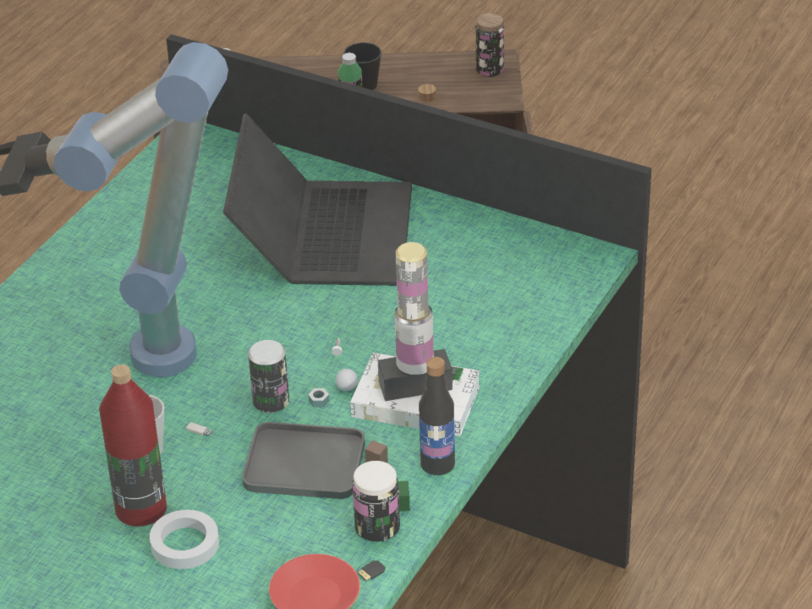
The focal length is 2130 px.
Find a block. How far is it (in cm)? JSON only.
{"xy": [376, 452], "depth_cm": 365.1}
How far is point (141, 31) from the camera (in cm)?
644.0
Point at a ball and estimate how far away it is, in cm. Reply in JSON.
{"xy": [346, 380], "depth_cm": 380.7}
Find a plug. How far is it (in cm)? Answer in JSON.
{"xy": [198, 429], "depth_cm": 375.4}
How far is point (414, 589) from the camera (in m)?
4.655
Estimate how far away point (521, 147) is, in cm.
411.4
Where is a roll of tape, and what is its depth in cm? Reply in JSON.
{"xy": [186, 556], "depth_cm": 349.6}
